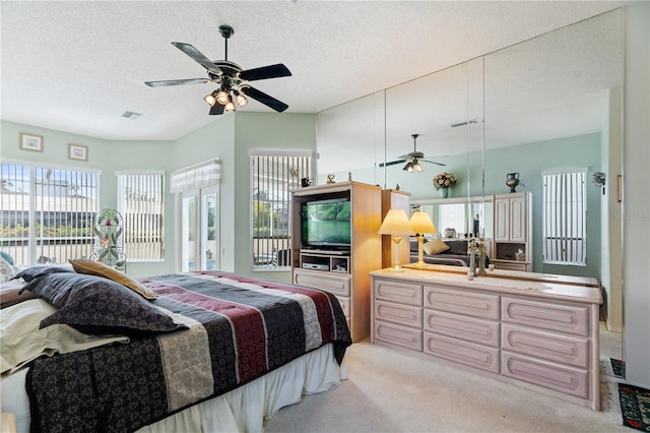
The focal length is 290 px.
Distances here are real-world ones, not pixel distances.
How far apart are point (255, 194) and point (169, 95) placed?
1687mm

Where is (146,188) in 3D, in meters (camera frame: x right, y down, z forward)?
(-3.50, -0.55, 5.73)

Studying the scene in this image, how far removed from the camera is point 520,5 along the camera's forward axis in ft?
7.31

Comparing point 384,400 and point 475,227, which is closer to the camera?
point 384,400

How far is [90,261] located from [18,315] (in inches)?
23.6

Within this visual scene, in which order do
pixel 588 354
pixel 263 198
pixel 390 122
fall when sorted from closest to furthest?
1. pixel 588 354
2. pixel 390 122
3. pixel 263 198

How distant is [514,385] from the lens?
224 centimetres

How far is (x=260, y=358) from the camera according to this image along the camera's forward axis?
1698 mm

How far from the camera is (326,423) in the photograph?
5.97 feet

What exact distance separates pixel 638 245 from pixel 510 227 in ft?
2.81

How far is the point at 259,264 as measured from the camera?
170 inches

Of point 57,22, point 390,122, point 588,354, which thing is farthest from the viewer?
point 390,122

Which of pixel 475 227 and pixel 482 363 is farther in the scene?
pixel 475 227

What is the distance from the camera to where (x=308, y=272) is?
11.8 feet

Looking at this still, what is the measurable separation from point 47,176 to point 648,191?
7.76 metres

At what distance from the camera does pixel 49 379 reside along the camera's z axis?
1.07 meters

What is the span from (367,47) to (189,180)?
12.3ft

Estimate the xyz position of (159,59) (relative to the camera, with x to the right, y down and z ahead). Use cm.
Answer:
(-166, -158, 293)

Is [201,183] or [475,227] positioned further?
[201,183]

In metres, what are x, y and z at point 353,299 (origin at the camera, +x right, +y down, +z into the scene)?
(0.31, 0.89, 3.14)

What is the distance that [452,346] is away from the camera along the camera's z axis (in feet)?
8.43

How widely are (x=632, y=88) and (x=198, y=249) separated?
18.3ft

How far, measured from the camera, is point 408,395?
2135 millimetres
